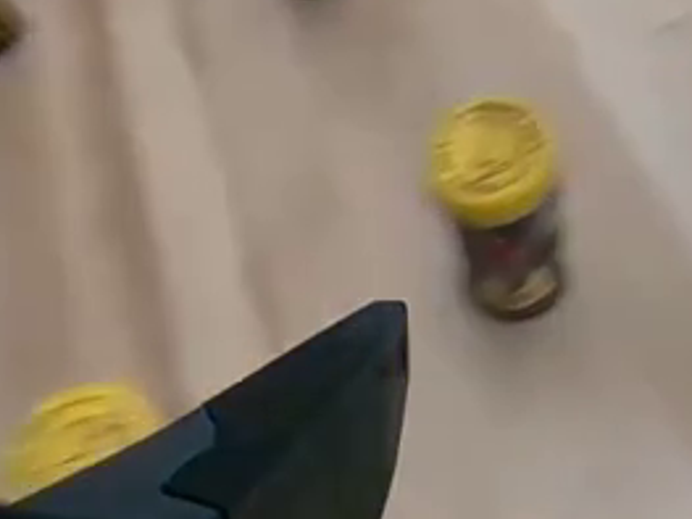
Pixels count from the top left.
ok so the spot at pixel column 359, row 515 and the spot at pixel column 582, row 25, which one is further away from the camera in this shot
the spot at pixel column 582, row 25
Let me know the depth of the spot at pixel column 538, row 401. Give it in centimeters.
~36.1 centimeters
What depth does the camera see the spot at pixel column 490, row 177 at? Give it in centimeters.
~29.4 centimeters
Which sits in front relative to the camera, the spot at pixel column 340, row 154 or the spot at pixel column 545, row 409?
the spot at pixel column 545, row 409
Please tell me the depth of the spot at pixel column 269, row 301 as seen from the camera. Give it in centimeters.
~41.9 centimeters
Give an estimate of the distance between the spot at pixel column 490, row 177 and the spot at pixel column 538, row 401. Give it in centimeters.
~11.6 centimeters
